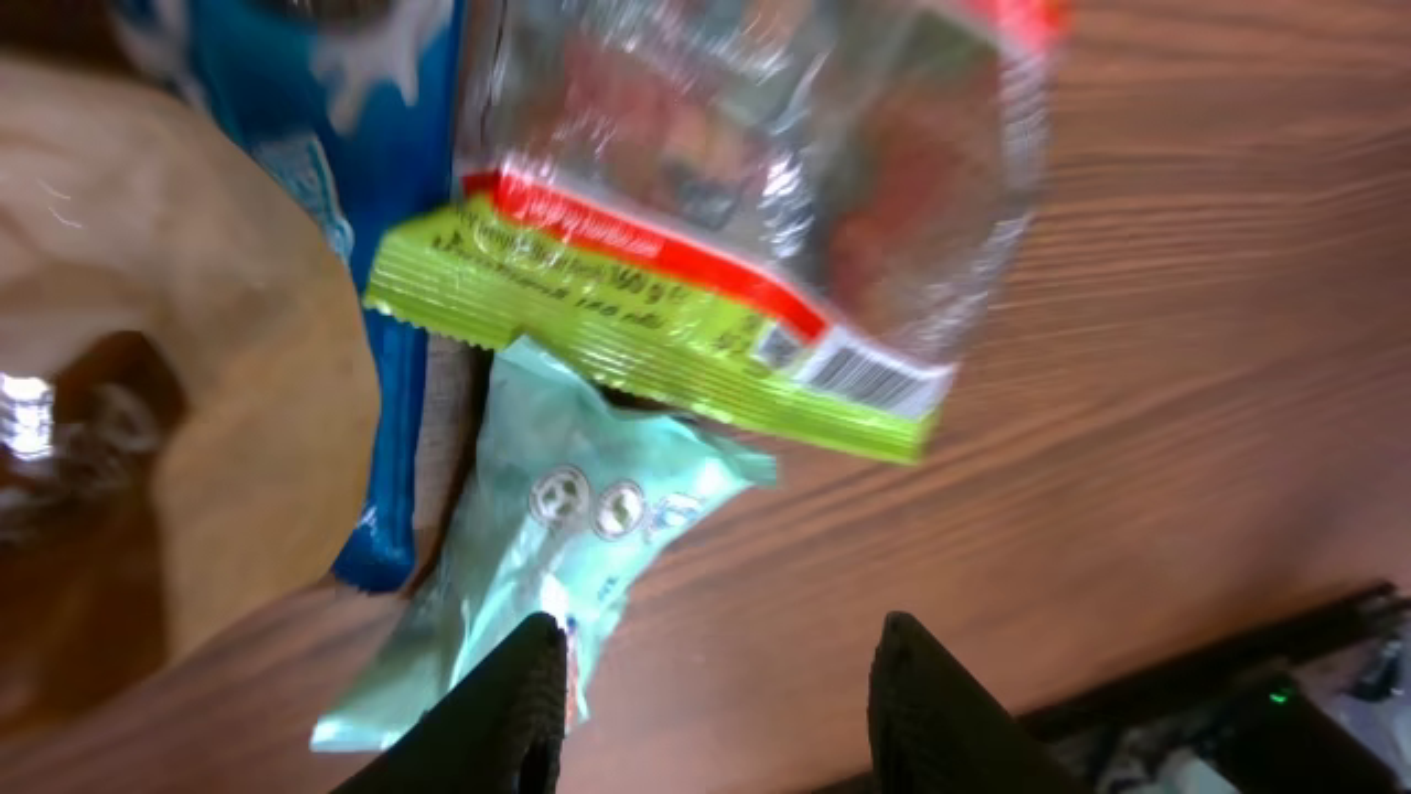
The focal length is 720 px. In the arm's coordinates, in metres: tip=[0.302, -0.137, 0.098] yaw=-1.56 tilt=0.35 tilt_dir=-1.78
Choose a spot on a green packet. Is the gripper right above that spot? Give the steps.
Green packet: pixel (600, 477)
Spot straight below the gripper: (592, 391)
Error right in the picture ≈ 0.000 m
Error up in the picture ≈ -0.019 m
Picture right, in the arm's axes = (cos(yaw), sin(yaw)) = (cos(-1.56), sin(-1.56)) = (0.011, -1.000)
Picture up, in the arm's axes = (-sin(yaw), cos(yaw)) = (1.000, 0.011)
Move = error right × picture right + error up × picture up = 0.000 × (0.011, -1.000) + (-0.019) × (1.000, 0.011) = (-0.019, 0.000) m
Goal = tip + move = (0.302, -0.137) + (-0.019, 0.000) = (0.283, -0.137) m
Length of the move = √((-0.019)² + 0.000²) = 0.019 m
Lined up (within 0.02 m)? 0.019 < 0.02, so yes
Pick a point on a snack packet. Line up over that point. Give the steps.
Snack packet: pixel (746, 164)
Spot straight below the gripper: (592, 391)
Error right in the picture ≈ 0.034 m
Error up in the picture ≈ 0.047 m
Picture right, in the arm's axes = (cos(yaw), sin(yaw)) = (cos(-1.56), sin(-1.56)) = (0.011, -1.000)
Picture up, in the arm's axes = (-sin(yaw), cos(yaw)) = (1.000, 0.011)
Move = error right × picture right + error up × picture up = 0.034 × (0.011, -1.000) + 0.047 × (1.000, 0.011) = (0.047, -0.033) m
Goal = tip + move = (0.302, -0.137) + (0.047, -0.033) = (0.349, -0.170) m
Length of the move = √(0.047² + (-0.033)²) = 0.057 m
Already lined up (within 0.02 m)? 0.057 ≥ 0.02, so no
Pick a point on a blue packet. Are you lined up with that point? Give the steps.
Blue packet: pixel (320, 76)
Spot straight below the gripper: (592, 391)
Error right in the picture ≈ -0.037 m
Error up in the picture ≈ 0.065 m
Picture right, in the arm's axes = (cos(yaw), sin(yaw)) = (cos(-1.56), sin(-1.56)) = (0.011, -1.000)
Picture up, in the arm's axes = (-sin(yaw), cos(yaw)) = (1.000, 0.011)
Move = error right × picture right + error up × picture up = -0.037 × (0.011, -1.000) + 0.065 × (1.000, 0.011) = (0.065, 0.038) m
Goal = tip + move = (0.302, -0.137) + (0.065, 0.038) = (0.367, -0.099) m
Length of the move = √(0.065² + 0.038²) = 0.075 m
Lined up (within 0.02 m)? 0.075 ≥ 0.02, so no
